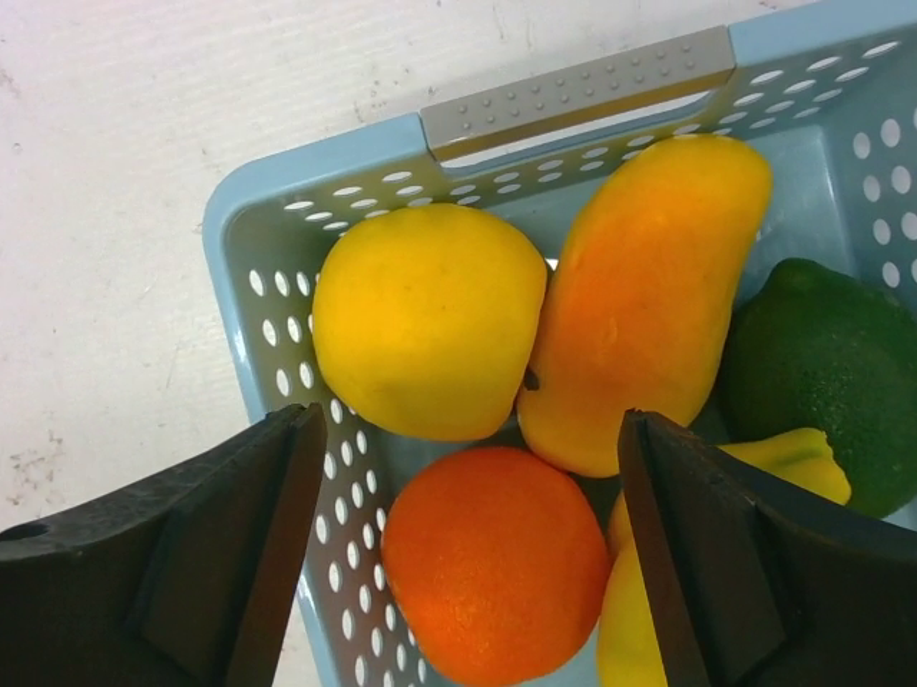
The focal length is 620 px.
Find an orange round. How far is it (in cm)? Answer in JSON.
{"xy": [493, 540], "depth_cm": 18.1}
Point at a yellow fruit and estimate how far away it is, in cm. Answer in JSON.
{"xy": [430, 289], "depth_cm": 17.6}
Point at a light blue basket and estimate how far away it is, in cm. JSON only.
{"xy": [873, 89], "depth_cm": 18.9}
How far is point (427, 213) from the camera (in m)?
0.190
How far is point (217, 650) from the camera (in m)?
0.091
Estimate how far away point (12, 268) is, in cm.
25.9
